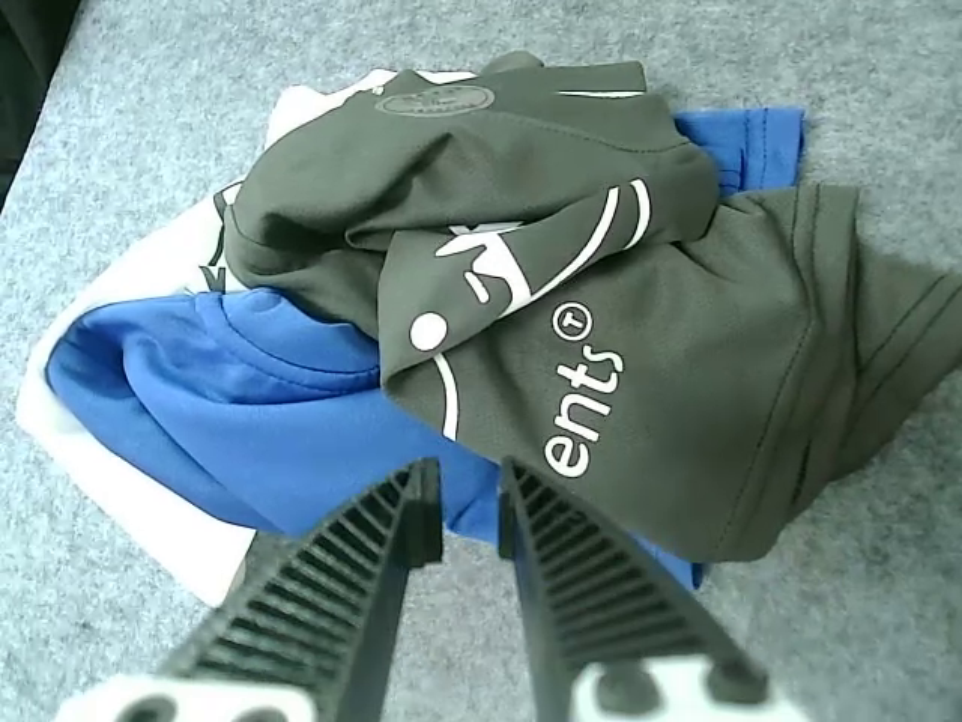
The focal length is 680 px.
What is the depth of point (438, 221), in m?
0.20
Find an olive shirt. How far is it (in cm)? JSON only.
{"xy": [662, 375], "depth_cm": 20.5}
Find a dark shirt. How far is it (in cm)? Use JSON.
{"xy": [630, 330], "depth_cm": 20.9}
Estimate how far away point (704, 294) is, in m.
0.21
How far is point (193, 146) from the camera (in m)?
0.36
